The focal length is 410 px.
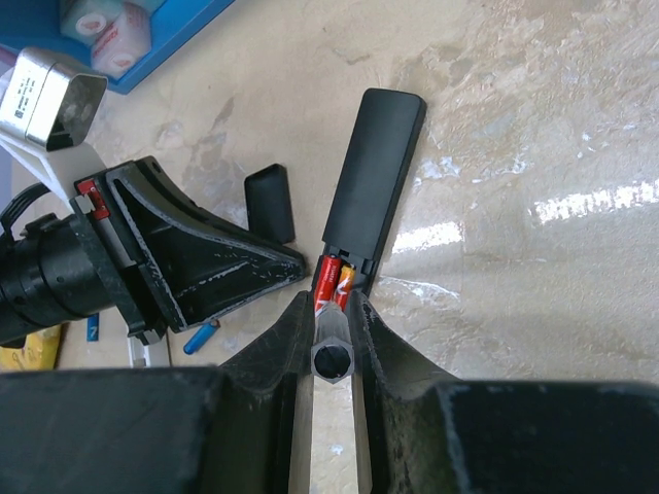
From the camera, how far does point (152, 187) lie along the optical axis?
223 mm

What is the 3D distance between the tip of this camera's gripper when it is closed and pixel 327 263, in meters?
0.090

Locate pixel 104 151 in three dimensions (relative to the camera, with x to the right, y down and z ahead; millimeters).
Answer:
(-270, -118, 465)

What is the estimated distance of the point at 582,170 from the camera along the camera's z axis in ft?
0.587

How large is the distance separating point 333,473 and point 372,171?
7.39 inches

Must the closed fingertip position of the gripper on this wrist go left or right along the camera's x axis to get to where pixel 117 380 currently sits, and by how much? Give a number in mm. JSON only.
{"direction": "left", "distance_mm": 17}

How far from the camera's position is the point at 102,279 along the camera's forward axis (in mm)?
214

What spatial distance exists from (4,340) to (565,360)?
304 millimetres

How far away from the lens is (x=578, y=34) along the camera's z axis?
182 millimetres

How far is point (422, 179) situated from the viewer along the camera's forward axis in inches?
8.86

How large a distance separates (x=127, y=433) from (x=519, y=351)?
0.193 m

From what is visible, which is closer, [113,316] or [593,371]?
[593,371]

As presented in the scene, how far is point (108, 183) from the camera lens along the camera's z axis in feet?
0.678

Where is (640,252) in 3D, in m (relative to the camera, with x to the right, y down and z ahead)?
(0.125, 0.000, 0.165)

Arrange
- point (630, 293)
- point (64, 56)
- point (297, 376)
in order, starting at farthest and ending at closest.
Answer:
point (64, 56) → point (630, 293) → point (297, 376)

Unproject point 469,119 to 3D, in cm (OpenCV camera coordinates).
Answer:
(6.9, -7.0, 21.1)

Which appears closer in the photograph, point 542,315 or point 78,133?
point 542,315

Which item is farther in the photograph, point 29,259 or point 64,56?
point 29,259

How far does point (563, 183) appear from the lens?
0.183m

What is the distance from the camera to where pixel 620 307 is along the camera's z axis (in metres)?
0.168

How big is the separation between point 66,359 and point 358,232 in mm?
466

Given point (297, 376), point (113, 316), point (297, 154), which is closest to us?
point (297, 376)

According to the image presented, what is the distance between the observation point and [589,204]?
177 millimetres

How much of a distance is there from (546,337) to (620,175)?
0.077 metres

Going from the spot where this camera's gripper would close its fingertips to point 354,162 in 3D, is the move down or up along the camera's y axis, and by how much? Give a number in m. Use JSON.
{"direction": "up", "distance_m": 0.072}

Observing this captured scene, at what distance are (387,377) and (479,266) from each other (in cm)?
14.2

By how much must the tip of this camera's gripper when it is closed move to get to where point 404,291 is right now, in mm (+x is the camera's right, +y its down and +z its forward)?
(39, 4, 80)
